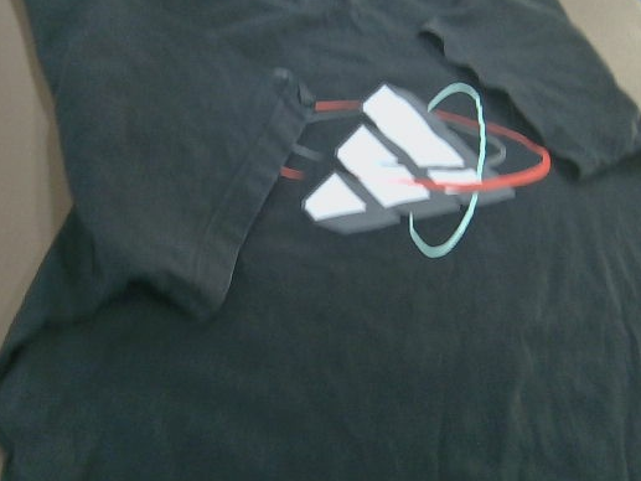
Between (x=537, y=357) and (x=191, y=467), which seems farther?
(x=537, y=357)

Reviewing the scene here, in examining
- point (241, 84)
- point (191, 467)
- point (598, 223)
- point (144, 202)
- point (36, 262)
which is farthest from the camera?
point (598, 223)

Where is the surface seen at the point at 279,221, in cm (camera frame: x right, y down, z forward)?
(-2.5, -1.2, 34.8)

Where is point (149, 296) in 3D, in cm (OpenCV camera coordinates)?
(-9.1, 3.0, 30.7)

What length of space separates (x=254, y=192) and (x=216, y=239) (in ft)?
0.128

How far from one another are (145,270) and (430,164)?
0.698 ft

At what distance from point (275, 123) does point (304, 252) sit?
102mm

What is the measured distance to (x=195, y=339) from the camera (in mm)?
305

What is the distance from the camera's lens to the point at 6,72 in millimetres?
344

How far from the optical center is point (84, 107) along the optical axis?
347mm

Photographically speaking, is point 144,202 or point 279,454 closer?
point 279,454

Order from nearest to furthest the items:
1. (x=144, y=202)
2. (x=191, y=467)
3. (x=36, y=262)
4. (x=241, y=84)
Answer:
(x=191, y=467) < (x=36, y=262) < (x=144, y=202) < (x=241, y=84)

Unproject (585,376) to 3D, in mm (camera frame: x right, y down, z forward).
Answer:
(169, 87, 373)

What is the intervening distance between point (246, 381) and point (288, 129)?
0.175 meters

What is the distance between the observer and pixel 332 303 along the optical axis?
13.21 inches

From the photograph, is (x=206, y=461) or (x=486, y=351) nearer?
(x=206, y=461)

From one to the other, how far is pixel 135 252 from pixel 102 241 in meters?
0.019

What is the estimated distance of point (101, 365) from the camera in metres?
0.287

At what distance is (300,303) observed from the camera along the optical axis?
328mm

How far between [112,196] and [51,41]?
11.6 centimetres

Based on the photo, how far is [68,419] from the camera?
0.893ft

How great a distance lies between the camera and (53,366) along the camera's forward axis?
0.918 ft

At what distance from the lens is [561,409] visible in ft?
1.163
